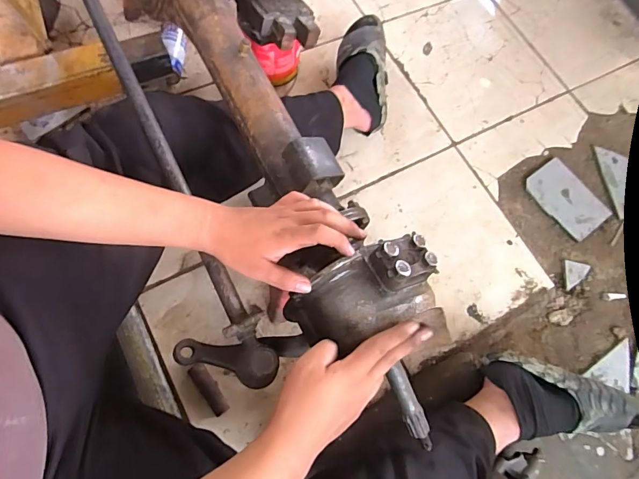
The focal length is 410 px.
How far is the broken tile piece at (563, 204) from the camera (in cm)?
97.9
